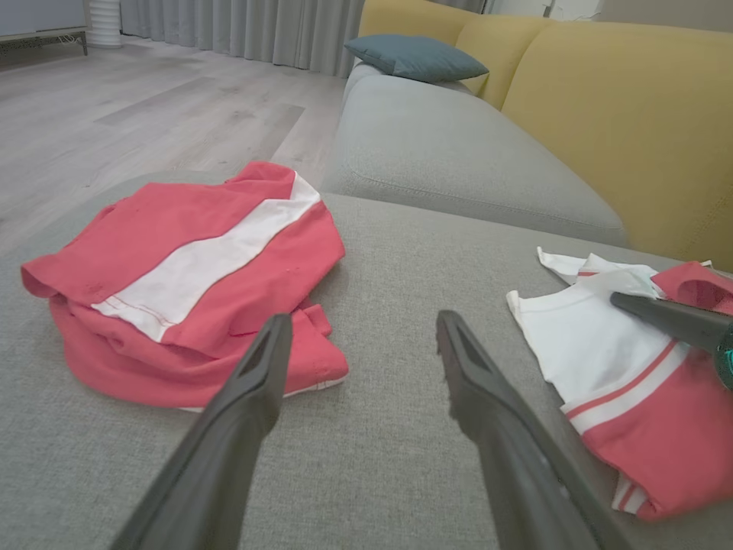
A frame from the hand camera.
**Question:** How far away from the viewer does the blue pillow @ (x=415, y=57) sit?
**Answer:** 152.7 cm

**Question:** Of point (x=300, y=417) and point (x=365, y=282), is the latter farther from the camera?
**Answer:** yes

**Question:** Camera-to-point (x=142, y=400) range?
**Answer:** 17.8 cm

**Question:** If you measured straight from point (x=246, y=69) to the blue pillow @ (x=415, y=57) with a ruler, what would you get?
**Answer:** 187.2 cm

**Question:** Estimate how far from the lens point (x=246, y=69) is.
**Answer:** 286.7 cm

